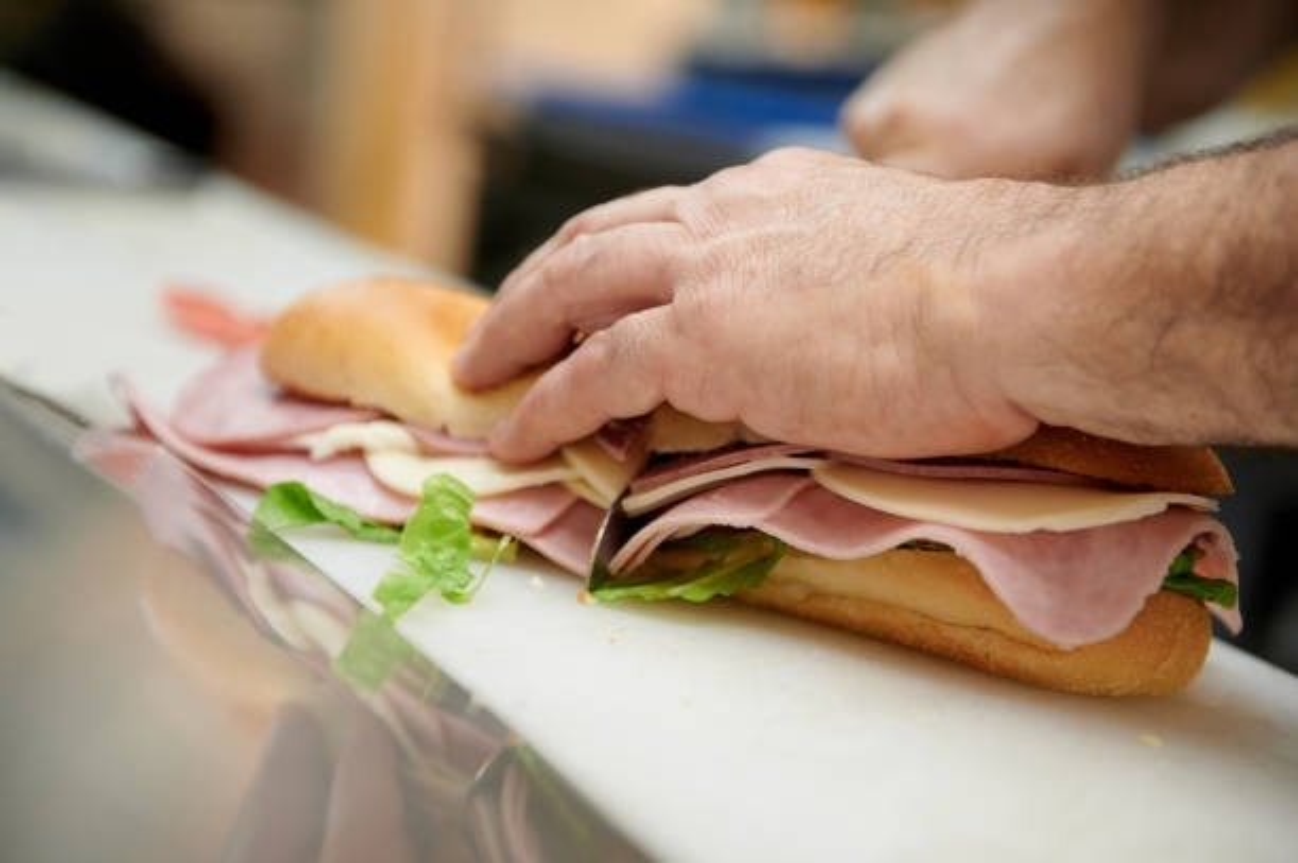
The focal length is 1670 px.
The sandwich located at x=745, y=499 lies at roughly 37.5 centimetres from the camera.
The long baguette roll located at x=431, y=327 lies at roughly 42.9 centimetres from the camera.
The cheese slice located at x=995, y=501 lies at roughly 35.9 centimetres from the camera.
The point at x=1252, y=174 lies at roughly 32.2 centimetres from the camera.
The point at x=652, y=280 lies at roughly 38.3 centimetres from the camera.
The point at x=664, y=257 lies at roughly 38.1 centimetres from the camera.
